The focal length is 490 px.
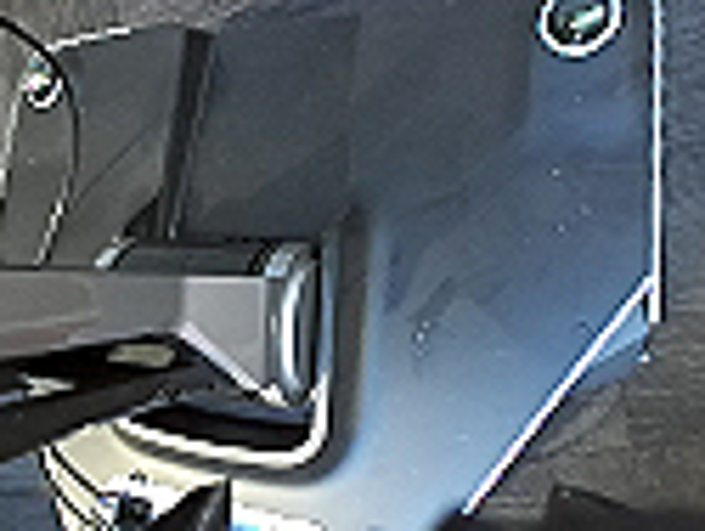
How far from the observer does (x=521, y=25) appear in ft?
1.416

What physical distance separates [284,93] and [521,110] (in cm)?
23.5

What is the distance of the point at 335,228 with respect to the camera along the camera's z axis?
44.7 centimetres

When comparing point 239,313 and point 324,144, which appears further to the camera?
point 324,144

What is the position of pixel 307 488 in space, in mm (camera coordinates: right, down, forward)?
(-38, 188, 410)

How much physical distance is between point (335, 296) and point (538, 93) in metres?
0.236

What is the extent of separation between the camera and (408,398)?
404mm

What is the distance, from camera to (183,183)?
52.5 cm

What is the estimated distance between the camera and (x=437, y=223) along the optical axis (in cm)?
42.3

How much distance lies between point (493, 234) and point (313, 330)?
16.6cm

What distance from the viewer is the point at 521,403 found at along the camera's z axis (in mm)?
389

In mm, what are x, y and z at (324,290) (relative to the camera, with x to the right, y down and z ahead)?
(-25, 22, 422)

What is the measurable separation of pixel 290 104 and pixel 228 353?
0.941 ft

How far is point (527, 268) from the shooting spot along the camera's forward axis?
401mm

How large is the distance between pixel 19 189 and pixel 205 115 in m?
0.250

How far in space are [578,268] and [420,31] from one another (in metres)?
0.251

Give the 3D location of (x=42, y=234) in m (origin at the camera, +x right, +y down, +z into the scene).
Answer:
(-0.361, -0.036, 0.539)

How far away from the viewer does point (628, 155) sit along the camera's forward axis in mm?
398

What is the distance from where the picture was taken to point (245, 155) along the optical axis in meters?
0.512

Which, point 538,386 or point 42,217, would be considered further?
point 42,217
